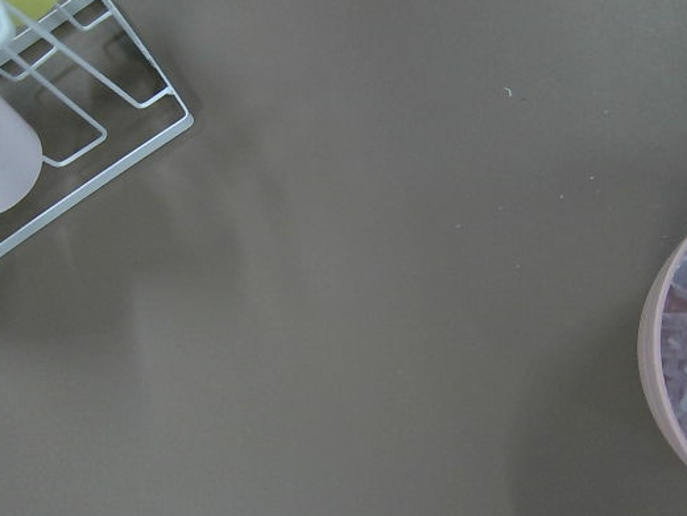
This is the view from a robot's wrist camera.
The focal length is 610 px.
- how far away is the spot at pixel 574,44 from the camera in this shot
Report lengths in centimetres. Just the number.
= 44.5
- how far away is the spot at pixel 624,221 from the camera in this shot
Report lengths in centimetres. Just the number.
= 42.1
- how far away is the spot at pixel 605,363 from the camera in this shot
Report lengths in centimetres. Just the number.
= 40.5
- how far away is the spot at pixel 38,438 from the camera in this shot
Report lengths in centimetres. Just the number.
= 41.6
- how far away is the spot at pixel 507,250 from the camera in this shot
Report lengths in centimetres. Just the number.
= 42.2
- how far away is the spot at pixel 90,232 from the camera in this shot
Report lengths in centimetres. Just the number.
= 44.0
